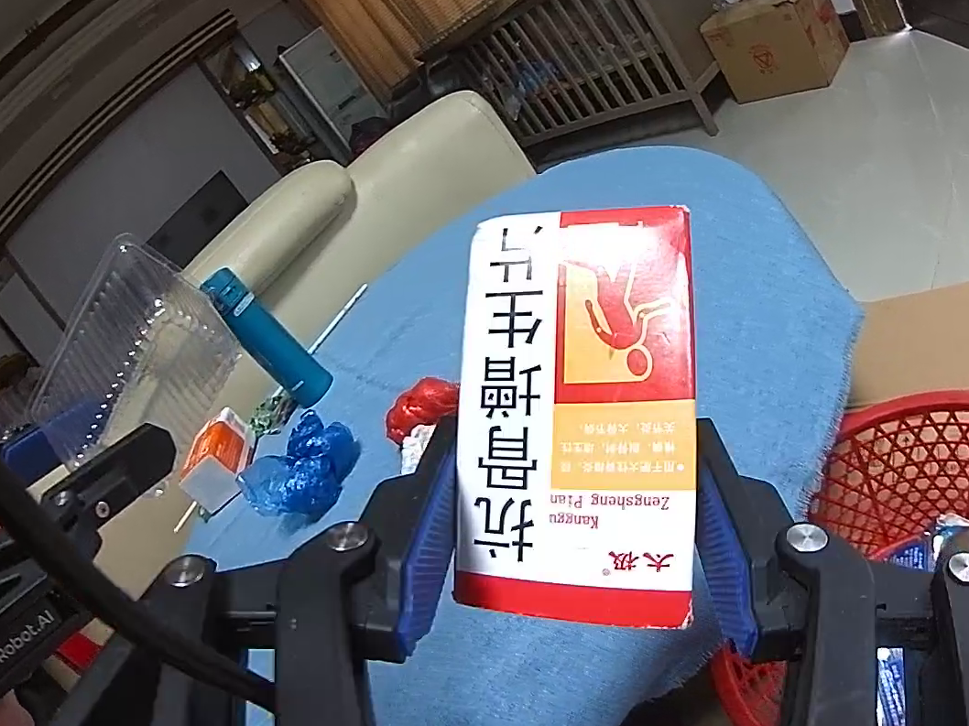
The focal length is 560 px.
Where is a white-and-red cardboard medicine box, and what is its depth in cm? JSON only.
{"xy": [579, 414], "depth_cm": 9.4}
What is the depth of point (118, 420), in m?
0.122
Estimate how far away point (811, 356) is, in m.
0.329
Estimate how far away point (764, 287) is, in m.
0.398
